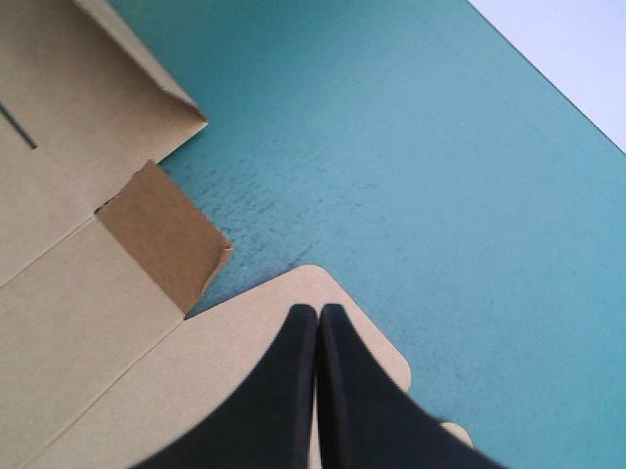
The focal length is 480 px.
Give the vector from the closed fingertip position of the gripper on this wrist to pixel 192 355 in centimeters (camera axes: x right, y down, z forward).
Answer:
(-8.6, 7.0, 22.2)

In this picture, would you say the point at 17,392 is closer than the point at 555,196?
Yes

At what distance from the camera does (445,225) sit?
0.414 m

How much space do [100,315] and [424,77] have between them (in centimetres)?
32.8

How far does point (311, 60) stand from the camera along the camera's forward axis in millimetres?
412

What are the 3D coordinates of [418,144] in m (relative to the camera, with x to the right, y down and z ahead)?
(0.093, -0.059, 0.422)

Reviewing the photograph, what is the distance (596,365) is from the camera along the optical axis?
16.72 inches

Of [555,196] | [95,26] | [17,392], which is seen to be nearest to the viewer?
[17,392]

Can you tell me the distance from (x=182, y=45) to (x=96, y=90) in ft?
0.246

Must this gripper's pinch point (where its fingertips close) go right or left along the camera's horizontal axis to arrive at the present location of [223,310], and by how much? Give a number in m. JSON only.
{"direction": "left", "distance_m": 0.066}

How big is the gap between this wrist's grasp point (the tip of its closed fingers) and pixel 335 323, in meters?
0.018

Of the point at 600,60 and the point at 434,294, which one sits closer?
the point at 434,294

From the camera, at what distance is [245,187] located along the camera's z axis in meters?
0.378

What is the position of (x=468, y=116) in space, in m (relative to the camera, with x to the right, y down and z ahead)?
(0.142, -0.086, 0.440)

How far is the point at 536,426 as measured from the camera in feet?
1.310

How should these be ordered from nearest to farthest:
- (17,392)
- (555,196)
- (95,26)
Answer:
(17,392) < (95,26) < (555,196)

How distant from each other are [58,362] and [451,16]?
433 mm

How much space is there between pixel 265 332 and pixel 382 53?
0.261m

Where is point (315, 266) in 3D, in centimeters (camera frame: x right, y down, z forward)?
(0.3, 4.3, 38.0)

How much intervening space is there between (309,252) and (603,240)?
0.926ft

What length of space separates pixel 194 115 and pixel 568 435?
403 mm

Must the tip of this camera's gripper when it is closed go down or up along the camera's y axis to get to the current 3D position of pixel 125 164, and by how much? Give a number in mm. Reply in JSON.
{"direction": "up", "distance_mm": 67}

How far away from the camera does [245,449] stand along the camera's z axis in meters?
0.063

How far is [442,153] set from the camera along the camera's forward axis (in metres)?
0.427

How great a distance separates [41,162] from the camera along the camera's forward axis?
34.4 cm

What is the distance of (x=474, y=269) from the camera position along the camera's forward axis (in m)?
0.414

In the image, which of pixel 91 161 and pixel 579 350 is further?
pixel 579 350
